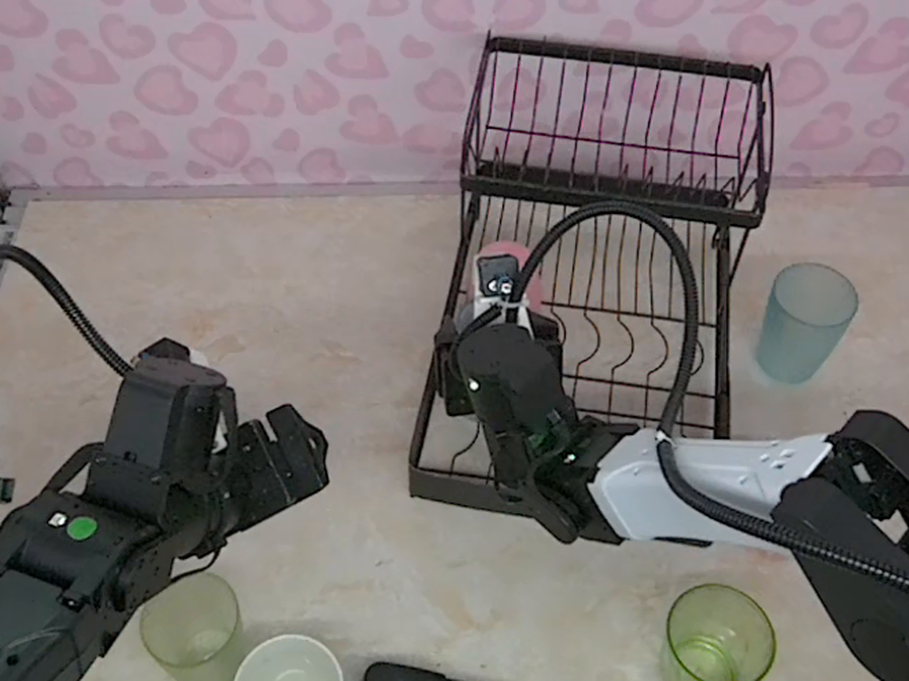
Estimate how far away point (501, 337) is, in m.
0.756
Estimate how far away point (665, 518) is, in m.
0.665
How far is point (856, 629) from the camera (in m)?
0.542
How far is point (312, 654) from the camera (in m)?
0.780
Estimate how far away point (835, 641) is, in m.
0.887
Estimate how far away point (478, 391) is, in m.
0.740
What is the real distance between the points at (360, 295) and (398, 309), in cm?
4.8
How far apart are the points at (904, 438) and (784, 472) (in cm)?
6.5
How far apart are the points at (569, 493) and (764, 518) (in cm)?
17.0
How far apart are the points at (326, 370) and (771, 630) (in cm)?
49.5
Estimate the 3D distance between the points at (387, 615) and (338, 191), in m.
0.529
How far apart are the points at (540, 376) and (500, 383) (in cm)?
2.8
